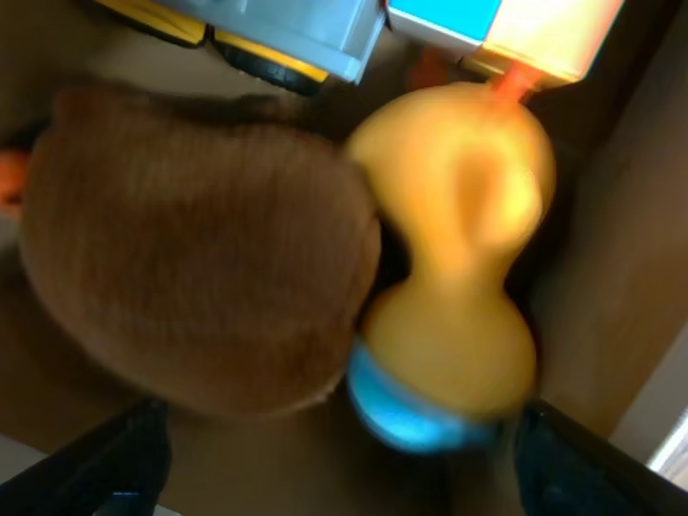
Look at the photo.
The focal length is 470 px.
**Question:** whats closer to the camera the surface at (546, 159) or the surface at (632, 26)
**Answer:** The surface at (546, 159).

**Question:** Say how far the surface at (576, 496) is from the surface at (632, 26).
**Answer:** 13.5 cm.

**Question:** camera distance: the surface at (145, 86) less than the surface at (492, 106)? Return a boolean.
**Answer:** False

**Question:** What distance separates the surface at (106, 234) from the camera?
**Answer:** 11.6 cm.

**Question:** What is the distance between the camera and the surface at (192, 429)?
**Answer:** 13.0 cm.

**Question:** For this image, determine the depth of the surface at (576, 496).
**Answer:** 7.6 cm.

